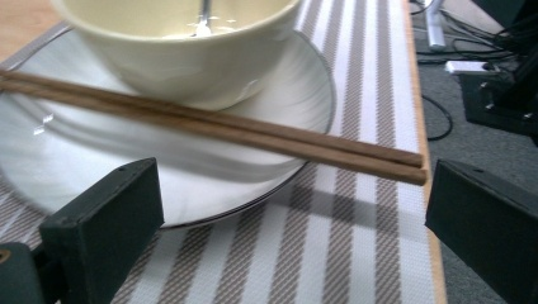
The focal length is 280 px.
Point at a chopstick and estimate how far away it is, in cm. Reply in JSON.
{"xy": [387, 162], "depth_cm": 11.8}
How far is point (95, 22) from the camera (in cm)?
14.2
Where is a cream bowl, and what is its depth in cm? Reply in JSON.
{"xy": [204, 72], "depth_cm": 11.9}
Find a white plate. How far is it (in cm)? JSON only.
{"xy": [66, 143], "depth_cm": 15.1}
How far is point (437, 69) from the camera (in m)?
1.28
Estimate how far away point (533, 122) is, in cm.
108.5
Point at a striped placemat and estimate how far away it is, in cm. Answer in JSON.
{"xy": [328, 245], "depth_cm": 13.3}
